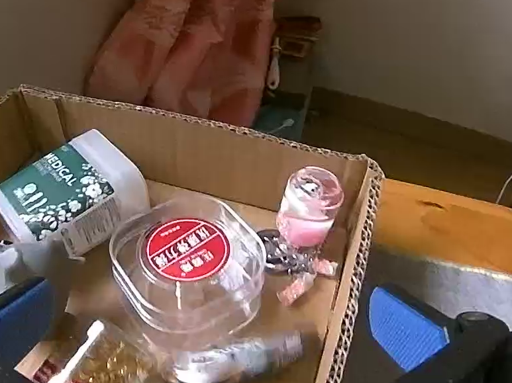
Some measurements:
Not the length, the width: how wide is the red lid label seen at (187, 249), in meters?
My estimate is 0.043m.
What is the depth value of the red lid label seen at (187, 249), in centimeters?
Depth: 25.0cm.
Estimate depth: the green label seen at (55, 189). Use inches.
About 11.0in from the camera.
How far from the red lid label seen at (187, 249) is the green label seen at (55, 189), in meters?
That's roughly 0.089m.
